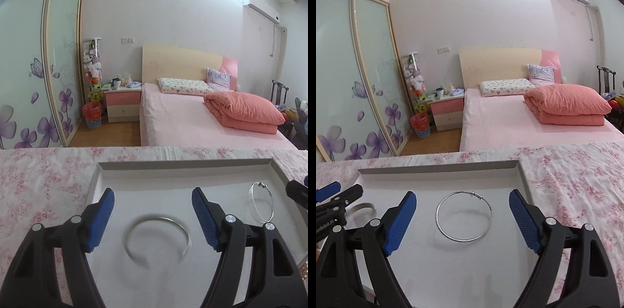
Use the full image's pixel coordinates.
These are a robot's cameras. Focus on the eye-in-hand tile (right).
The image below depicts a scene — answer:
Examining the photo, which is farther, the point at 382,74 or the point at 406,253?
the point at 382,74

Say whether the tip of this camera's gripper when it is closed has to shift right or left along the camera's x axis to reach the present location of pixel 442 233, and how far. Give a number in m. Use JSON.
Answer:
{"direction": "left", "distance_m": 0.029}

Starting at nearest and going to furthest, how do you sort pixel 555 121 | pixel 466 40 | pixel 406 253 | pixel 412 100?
pixel 406 253 → pixel 555 121 → pixel 466 40 → pixel 412 100

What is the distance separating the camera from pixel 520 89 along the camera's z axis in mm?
1462

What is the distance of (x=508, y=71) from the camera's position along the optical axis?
1.722 metres

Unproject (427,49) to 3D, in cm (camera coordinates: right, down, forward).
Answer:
(-57.6, -146.3, 158.8)

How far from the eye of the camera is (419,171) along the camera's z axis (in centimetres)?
23.8

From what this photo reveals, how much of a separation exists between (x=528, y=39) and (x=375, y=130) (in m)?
2.285

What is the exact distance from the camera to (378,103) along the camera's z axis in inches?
50.88

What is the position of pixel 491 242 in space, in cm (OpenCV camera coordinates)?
(2.7, 10.5, 15.0)

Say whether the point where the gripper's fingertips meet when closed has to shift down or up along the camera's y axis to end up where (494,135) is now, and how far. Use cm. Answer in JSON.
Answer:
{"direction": "up", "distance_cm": 15.6}

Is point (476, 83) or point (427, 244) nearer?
point (427, 244)

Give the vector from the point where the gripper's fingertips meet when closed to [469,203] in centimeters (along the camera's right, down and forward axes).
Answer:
(0.5, 3.4, 7.1)

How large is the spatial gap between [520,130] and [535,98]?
39.1 cm

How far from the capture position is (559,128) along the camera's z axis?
89.2 cm

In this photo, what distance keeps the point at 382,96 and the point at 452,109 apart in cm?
89.0

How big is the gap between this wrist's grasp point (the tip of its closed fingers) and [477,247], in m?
0.078

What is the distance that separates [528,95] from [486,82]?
2.242 feet

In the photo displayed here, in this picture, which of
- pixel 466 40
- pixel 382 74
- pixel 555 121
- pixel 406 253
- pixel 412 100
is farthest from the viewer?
pixel 412 100

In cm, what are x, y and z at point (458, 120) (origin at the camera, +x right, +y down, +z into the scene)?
(-14.3, -43.4, 188.5)

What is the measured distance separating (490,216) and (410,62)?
80.82 inches

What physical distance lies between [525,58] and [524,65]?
0.109m

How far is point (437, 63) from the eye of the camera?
1728 millimetres

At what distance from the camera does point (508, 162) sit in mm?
219

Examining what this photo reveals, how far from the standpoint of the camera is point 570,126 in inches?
34.87

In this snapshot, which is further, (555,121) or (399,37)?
(399,37)

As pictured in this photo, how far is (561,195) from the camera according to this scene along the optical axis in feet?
0.608
